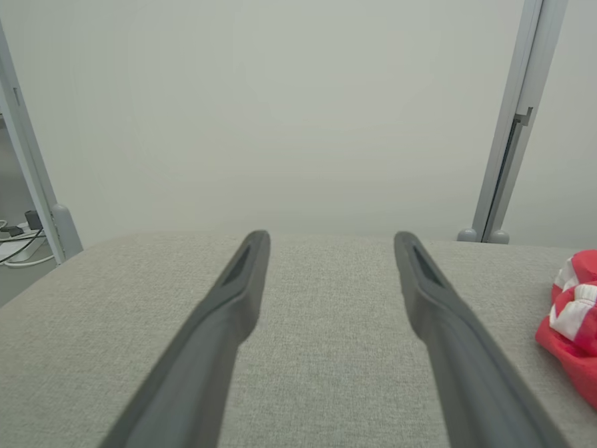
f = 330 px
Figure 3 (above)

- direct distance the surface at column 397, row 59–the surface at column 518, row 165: 32.5 cm
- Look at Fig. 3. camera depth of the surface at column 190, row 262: 39.9 cm
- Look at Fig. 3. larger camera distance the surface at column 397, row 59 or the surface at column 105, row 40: the surface at column 105, row 40
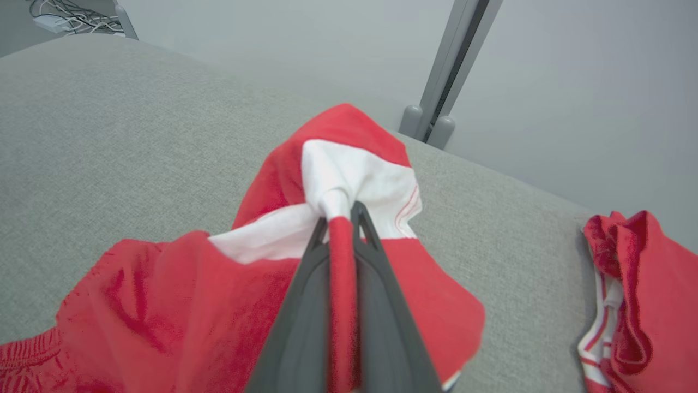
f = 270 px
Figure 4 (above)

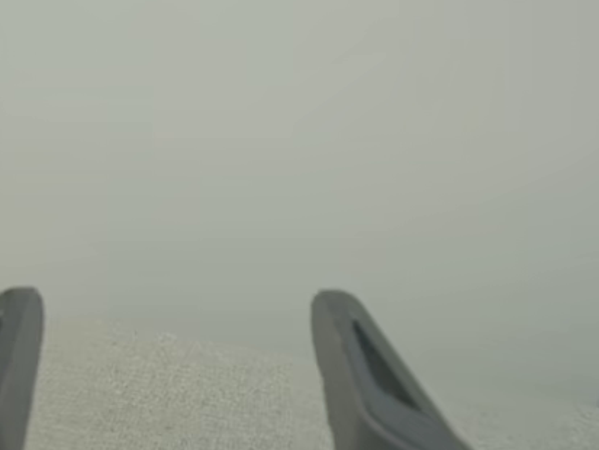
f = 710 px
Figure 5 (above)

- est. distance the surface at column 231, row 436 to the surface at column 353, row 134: 37.5 cm
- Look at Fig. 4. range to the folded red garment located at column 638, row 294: 16.8 cm
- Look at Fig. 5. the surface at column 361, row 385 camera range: 8.7 cm
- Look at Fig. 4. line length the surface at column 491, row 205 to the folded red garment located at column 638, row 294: 12.2 cm
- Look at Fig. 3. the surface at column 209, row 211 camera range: 79.7 cm
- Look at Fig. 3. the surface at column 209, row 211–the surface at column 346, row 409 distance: 64.6 cm
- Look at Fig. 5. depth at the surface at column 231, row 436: 32.7 cm
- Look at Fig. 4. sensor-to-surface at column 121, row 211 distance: 20.9 cm
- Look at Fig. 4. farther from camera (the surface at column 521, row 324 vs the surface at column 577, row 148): the surface at column 577, row 148
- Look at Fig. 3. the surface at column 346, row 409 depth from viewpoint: 21.6 cm
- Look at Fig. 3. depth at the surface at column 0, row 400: 25.0 cm
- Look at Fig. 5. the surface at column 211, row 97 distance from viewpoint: 64.8 cm
